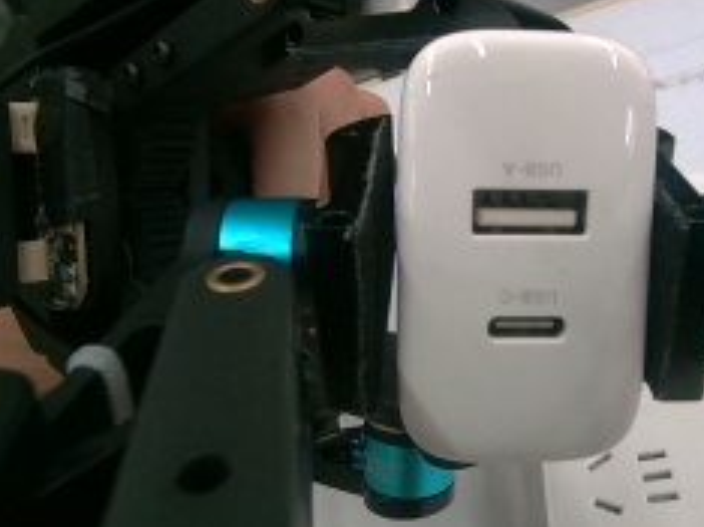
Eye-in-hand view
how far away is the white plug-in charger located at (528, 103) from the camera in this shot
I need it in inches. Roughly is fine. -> around 3 inches
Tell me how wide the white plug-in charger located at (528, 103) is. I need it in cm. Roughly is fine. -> around 3 centimetres
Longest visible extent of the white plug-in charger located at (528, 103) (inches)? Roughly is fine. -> around 2 inches
